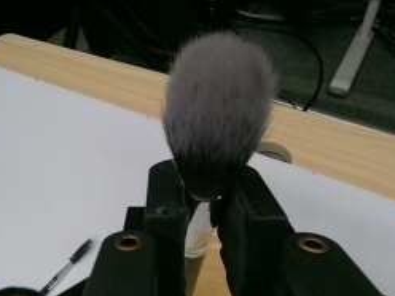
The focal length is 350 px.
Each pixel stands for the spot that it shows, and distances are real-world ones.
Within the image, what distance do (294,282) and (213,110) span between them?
38 mm

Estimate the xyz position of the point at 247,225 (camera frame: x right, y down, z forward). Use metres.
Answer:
(0.011, 0.017, 0.075)

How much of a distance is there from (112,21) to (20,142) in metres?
1.093

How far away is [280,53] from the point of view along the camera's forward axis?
4.948 ft

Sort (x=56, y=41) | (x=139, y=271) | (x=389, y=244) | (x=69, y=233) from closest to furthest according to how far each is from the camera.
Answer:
(x=139, y=271), (x=389, y=244), (x=69, y=233), (x=56, y=41)

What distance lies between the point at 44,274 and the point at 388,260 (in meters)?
0.299

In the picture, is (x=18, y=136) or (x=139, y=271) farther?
(x=18, y=136)

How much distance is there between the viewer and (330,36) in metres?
1.535

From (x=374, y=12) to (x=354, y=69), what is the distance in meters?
0.226

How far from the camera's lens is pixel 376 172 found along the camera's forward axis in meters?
0.371

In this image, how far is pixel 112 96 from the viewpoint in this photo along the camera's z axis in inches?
18.94

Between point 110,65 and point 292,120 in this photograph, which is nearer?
point 292,120

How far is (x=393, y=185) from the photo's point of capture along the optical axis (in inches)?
14.18

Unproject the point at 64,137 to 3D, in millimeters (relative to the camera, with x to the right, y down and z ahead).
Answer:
(-162, -13, 410)

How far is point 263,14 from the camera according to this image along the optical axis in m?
1.652

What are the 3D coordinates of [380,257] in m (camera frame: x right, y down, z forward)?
(0.149, 0.090, 0.295)

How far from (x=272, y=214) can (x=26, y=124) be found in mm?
428

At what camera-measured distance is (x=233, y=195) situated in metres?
0.087

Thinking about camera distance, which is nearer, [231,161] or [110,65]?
[231,161]

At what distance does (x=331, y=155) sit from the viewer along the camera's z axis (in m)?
0.389

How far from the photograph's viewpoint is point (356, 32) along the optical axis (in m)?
1.532

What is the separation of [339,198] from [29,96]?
406 mm

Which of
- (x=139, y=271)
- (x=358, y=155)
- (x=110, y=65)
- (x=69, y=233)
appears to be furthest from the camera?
(x=110, y=65)
